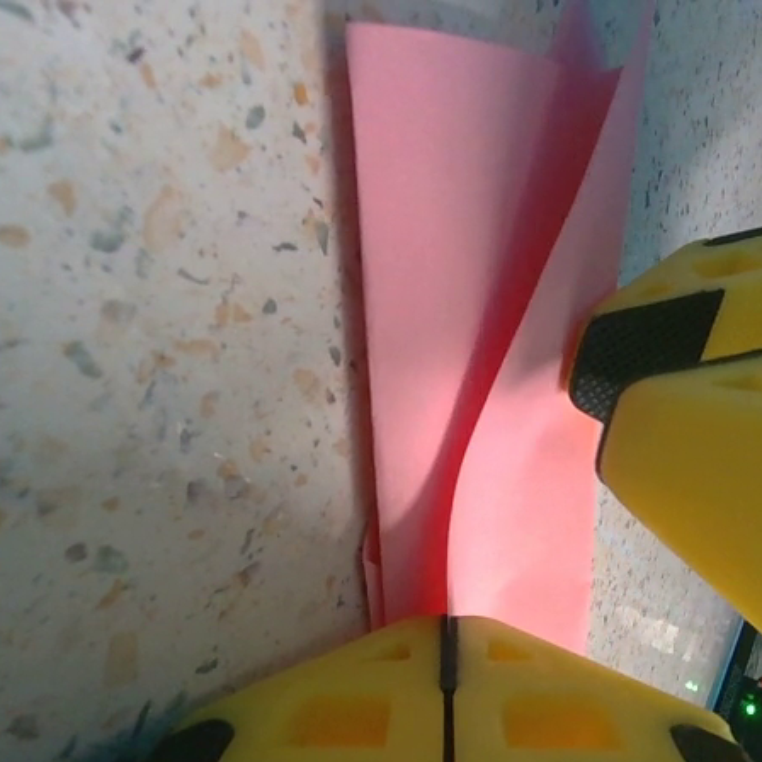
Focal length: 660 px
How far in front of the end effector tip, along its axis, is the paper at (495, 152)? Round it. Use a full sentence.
The forward offset of the paper at (495, 152) from the gripper's fingertips along the gripper's axis is 0.03 meters.
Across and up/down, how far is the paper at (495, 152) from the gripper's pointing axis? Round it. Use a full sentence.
In the gripper's frame, pointing the fingers straight at the paper at (495, 152) calls for a shift of 0.01 meters right and 0.06 meters up.
